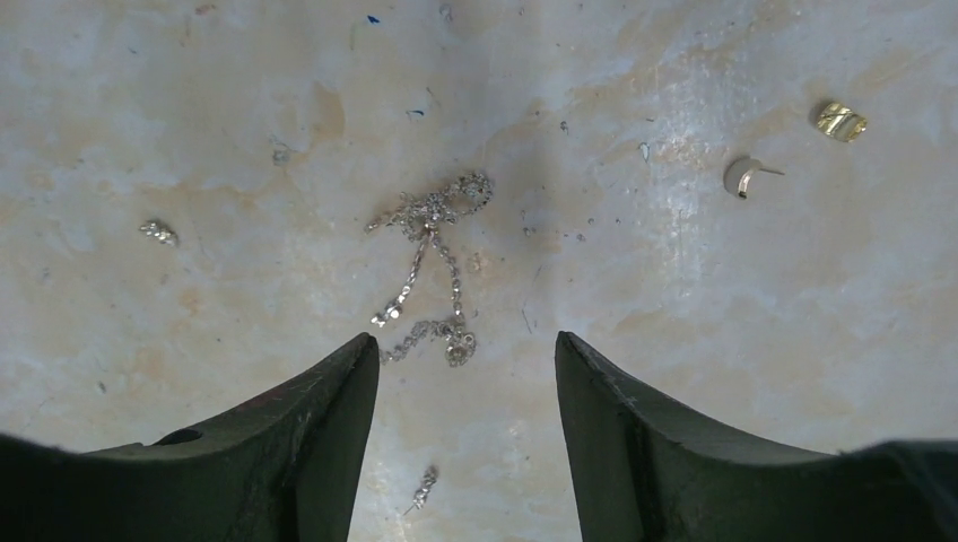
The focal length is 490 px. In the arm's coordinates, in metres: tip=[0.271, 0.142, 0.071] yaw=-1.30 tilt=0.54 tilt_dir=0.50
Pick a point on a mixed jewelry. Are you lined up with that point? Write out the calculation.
Mixed jewelry: at (430, 211)
Where the gripper would land: (487, 277)
Offset right in the picture: about -0.023 m
Offset up in the picture: about 0.027 m
Picture right, in the arm's axes = (cos(yaw), sin(yaw)) = (cos(-1.30), sin(-1.30)) = (0.267, -0.964)
Picture up, in the arm's axes = (-sin(yaw), cos(yaw)) = (0.964, 0.267)
Move = offset right * picture right + offset up * picture up = -0.023 * (0.267, -0.964) + 0.027 * (0.964, 0.267) = (0.020, 0.029) m
Goal = tip + move = (0.271, 0.142) + (0.020, 0.029) = (0.291, 0.171) m
Length of the move = sqrt(0.020^2 + 0.029^2) = 0.035 m
Lined up (within 0.02 m)? 0.035 >= 0.02, so no
